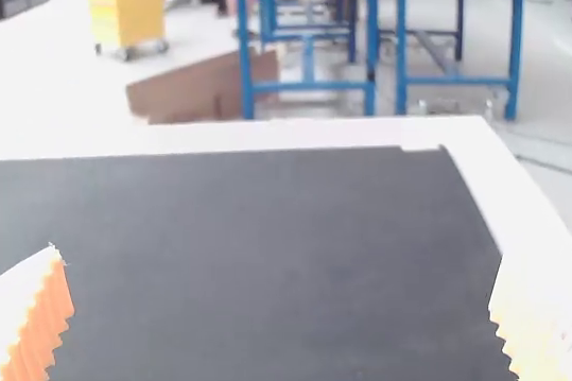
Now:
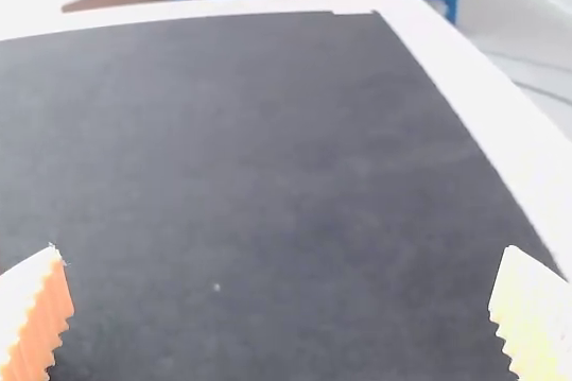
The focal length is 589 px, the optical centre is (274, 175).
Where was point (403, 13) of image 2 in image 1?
[469, 145]
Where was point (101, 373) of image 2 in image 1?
out of view
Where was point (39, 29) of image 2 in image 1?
[108, 146]
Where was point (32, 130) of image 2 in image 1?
[109, 282]
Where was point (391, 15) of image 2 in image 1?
[456, 148]
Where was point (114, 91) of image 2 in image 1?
[188, 242]
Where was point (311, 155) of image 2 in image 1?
[376, 333]
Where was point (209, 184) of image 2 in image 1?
[282, 363]
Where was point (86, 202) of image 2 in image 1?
[168, 374]
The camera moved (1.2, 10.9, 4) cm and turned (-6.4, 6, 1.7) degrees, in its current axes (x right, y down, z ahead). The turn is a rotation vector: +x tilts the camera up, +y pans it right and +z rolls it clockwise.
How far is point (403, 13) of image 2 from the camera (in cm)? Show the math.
Match in image 1: (469, 145)
Lens distortion: too large to triangulate
Depth by eye ≈ 96.4 cm
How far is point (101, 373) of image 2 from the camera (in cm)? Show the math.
Match in image 1: out of view, so can't triangulate
Depth by eye ≈ 31.7 cm
